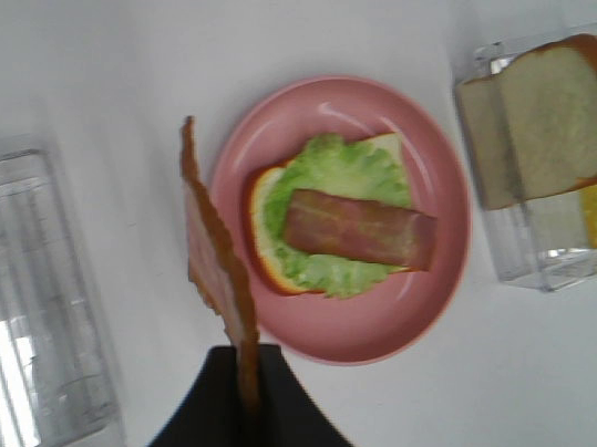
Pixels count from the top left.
Input: Am I right that the bacon @ x=369, y=231 is wider than 10 centimeters?
Output: no
Input: Need depth of the bread @ x=546, y=89 from the camera. Roughly is fine.
Output: The camera is 37 centimeters from the bread @ x=546, y=89.
